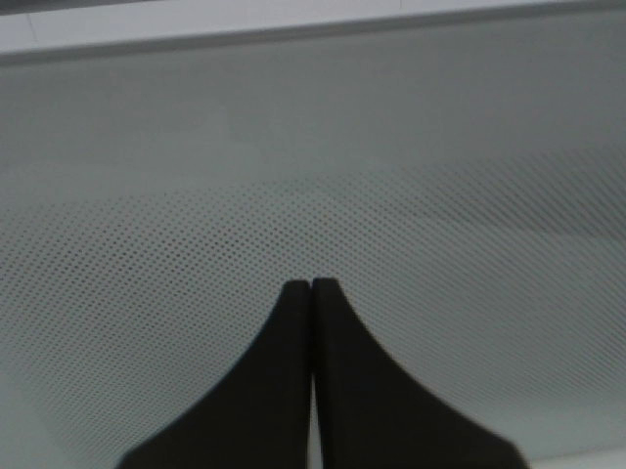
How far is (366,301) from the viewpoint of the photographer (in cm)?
28.1

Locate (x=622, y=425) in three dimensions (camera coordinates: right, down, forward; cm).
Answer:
(21.5, 14.7, 33.5)

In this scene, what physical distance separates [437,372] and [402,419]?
0.259m

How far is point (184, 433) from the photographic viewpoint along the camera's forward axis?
6.2 centimetres

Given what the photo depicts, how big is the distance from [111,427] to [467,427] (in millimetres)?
288

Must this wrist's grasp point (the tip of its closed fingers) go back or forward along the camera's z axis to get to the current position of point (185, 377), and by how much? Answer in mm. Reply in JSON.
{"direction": "forward", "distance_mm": 164}

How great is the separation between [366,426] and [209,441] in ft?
0.064

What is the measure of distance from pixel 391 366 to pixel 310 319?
0.92 inches

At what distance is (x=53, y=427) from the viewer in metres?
0.289

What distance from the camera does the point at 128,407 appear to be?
0.946ft

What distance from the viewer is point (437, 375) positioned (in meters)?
0.304

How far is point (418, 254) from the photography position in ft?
0.887

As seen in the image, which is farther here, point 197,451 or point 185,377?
point 185,377

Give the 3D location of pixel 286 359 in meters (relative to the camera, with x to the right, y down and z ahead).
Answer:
(-0.004, 0.025, 0.082)

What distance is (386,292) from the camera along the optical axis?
278mm

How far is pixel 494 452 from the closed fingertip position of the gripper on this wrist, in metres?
0.070

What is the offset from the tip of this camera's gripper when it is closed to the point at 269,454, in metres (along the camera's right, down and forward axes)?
(-0.005, -0.004, -0.065)

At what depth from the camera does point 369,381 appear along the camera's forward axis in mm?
75

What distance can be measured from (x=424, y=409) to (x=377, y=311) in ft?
0.722

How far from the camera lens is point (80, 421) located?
28.8 centimetres

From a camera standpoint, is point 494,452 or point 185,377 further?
point 185,377

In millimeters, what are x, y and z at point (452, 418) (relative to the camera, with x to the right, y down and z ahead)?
(19, 27, 64)
